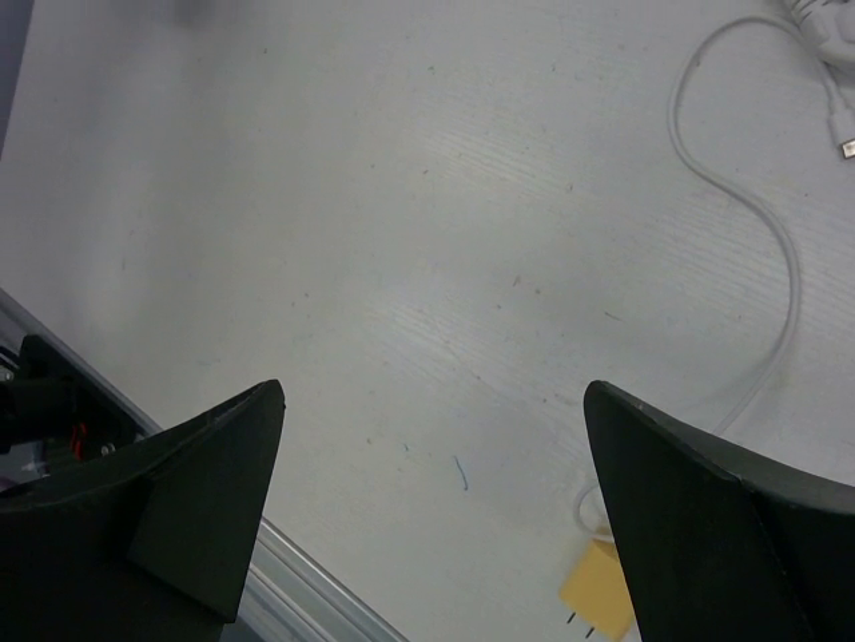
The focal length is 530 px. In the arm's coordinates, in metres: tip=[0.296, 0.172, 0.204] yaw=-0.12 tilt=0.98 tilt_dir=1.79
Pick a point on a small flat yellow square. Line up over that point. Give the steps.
Small flat yellow square: at (599, 597)
Going straight down, the gripper lands at: (575, 364)
Gap right in the picture ≈ 0.018 m
Gap up in the picture ≈ -0.129 m
Picture right, in the arm's axes = (cos(yaw), sin(yaw)) = (cos(-0.12), sin(-0.12)) = (0.993, -0.120)
Picture up, in the arm's axes = (-sin(yaw), cos(yaw)) = (0.120, 0.993)
Move = gap right × picture right + gap up × picture up = 0.018 × (0.993, -0.120) + (-0.129) × (0.120, 0.993) = (0.002, -0.130) m
Goal = tip + move = (0.296, 0.172) + (0.002, -0.130) = (0.298, 0.042) m
Length of the move = √(0.002² + (-0.130)²) = 0.130 m
Lined up already (within 0.02 m)? 0.130 ≥ 0.02, so no
